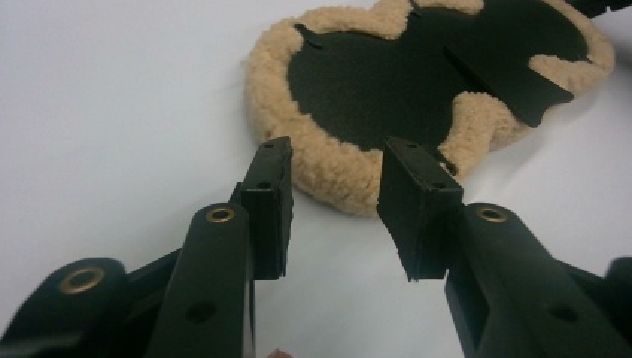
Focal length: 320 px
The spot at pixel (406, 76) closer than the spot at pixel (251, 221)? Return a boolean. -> False
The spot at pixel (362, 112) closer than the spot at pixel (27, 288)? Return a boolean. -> False
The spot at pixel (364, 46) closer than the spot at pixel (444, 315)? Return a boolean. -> False
